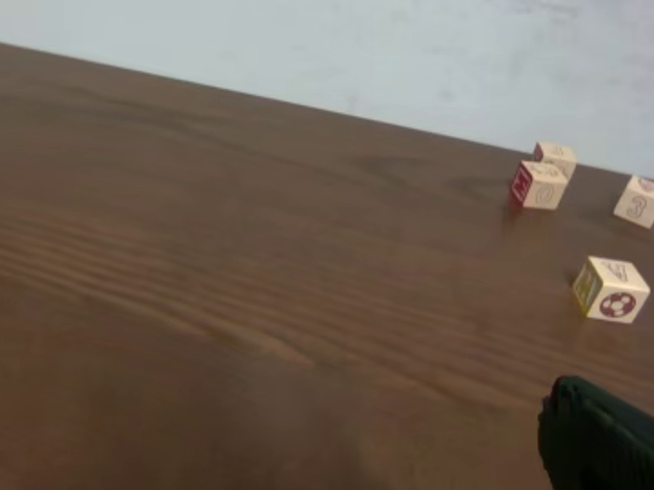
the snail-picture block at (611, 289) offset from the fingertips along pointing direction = 24cm.
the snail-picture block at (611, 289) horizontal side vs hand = Right.
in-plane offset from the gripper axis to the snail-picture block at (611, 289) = 22cm to the right, then 14cm down.
